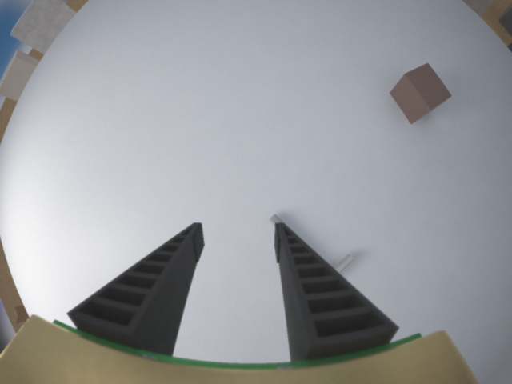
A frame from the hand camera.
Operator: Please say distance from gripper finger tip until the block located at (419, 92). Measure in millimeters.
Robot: 192 mm
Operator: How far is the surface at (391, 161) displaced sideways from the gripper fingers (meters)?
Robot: 0.140 m right
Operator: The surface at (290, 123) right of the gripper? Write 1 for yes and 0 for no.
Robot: 1
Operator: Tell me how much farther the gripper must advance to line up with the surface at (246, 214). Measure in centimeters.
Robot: 6.5 cm
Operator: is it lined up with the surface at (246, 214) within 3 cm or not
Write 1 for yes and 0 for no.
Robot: 1
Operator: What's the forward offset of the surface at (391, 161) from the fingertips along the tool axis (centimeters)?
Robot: 6.2 cm
